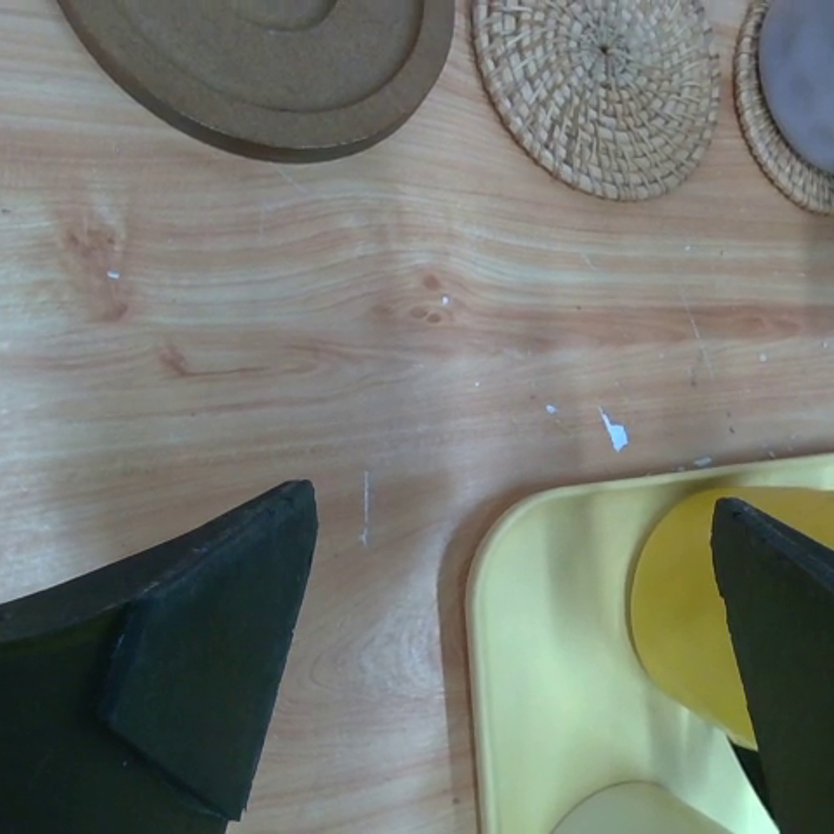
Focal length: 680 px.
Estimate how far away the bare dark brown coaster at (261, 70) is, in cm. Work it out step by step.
Physical size ≈ 8.7 cm
Edge pixels: (115, 80), (435, 80)
Size in pixels = 435 − 115 = 320 px
Depth = focal length × physical size / size in pixels = 680 × 8.7 / 320 = 18.5 cm
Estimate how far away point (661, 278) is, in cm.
25.6
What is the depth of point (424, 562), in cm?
21.0
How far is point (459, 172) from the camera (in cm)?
22.0
